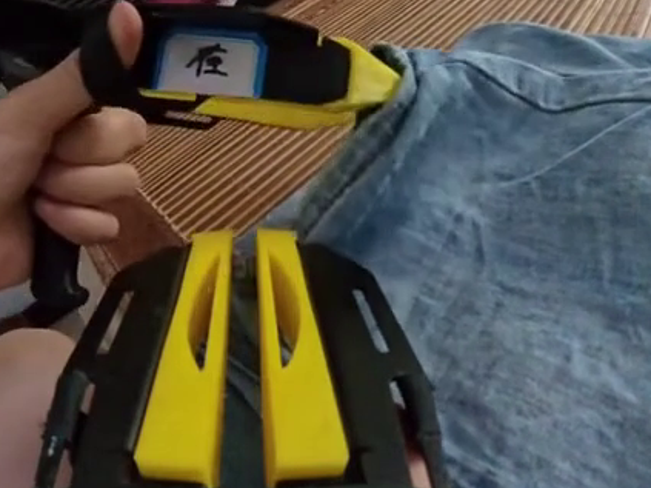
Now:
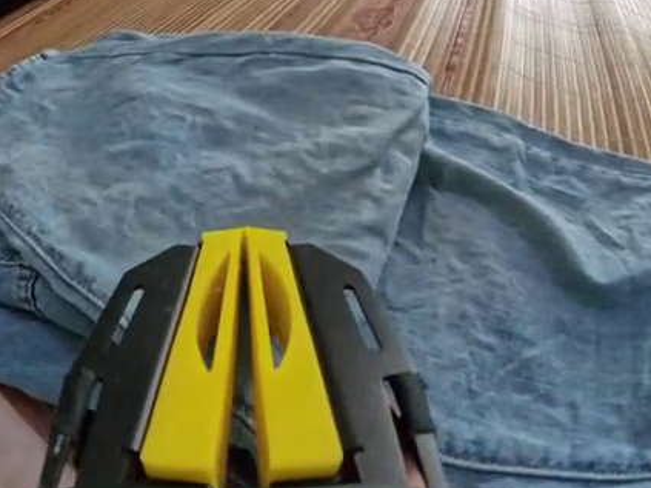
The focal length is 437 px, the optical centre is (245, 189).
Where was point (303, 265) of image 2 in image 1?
on the gripper
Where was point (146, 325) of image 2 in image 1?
on the gripper
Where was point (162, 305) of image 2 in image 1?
on the gripper
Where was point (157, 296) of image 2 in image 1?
on the gripper
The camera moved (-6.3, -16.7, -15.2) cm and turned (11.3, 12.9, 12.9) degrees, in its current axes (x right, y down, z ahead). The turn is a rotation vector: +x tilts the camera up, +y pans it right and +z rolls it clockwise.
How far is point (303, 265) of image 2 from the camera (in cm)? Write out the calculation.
In image 1: it moves with the camera, so can't triangulate
Depth ≈ 10.0 cm
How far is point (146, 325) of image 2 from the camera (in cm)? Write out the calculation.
In image 1: it moves with the camera, so can't triangulate
Depth ≈ 8.4 cm
